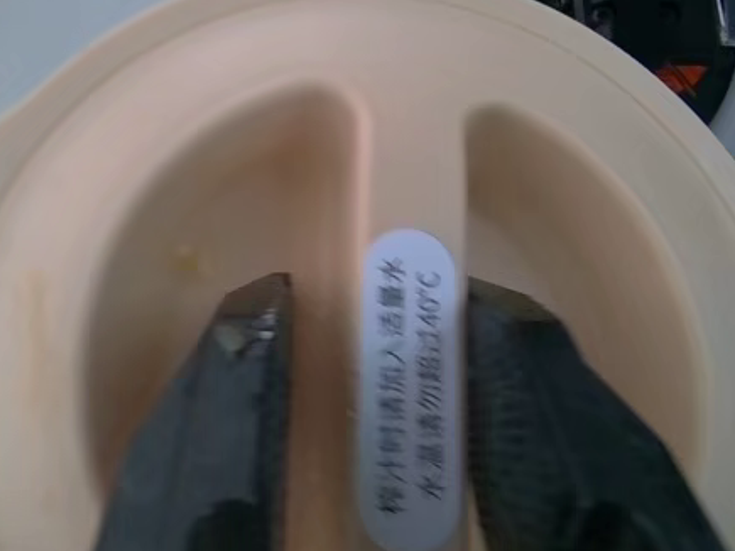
Give the 3D distance separating the point at (124,87) and the point at (235,173).

21 millimetres.

Give the 3D distance separating the point at (509,129) and the point at (38,387).
(1) 166 millimetres (2) 80 millimetres

2

Give the 3D distance separating the point at (497,114) and the point at (147,174).
(1) 55 millimetres (2) 14 millimetres (3) 7 millimetres (4) 28 millimetres

1

Estimate depth: the point at (235,173).
(1) 105 millimetres (2) 53 millimetres

1

Can you tell how far the point at (509,129) is from the camera?
(1) 450 millimetres (2) 109 millimetres (3) 53 millimetres (4) 221 millimetres

2

Depth to the point at (124,87), please.
(1) 135 millimetres (2) 96 millimetres

2

Distance of the point at (38,387) from the lens?
(1) 47 millimetres (2) 83 millimetres

2

